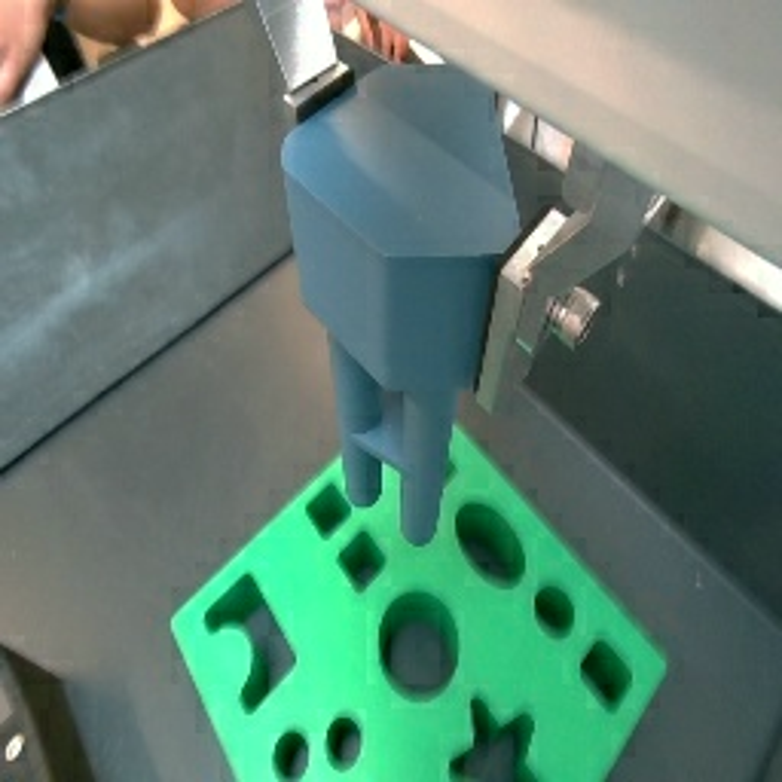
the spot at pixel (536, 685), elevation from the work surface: 0.05 metres.
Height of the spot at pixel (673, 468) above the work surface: 0.04 metres.
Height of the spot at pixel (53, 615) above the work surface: 0.00 metres.
